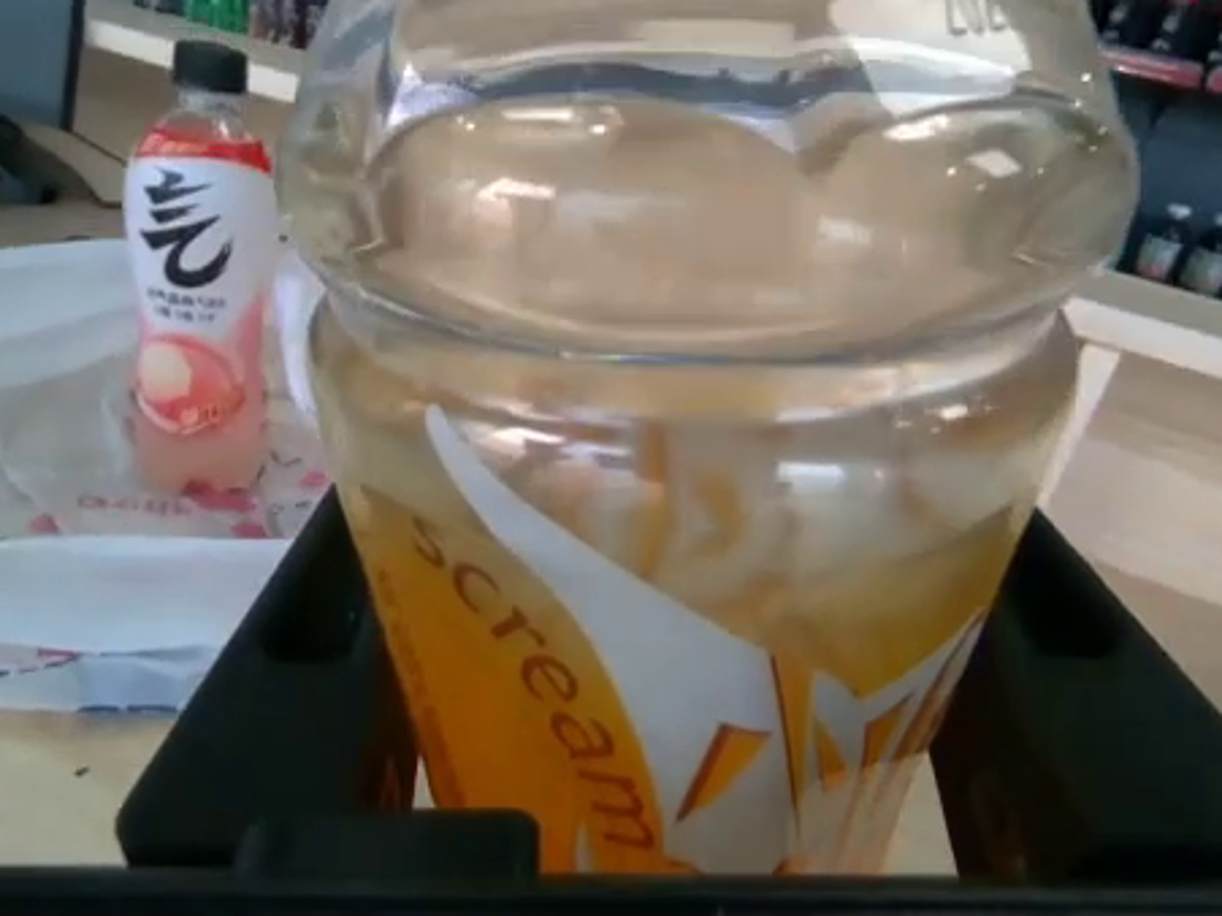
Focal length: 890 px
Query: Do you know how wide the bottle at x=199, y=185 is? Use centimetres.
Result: 5.8
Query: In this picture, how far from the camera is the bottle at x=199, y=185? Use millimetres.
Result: 375
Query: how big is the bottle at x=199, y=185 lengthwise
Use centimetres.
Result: 20.3
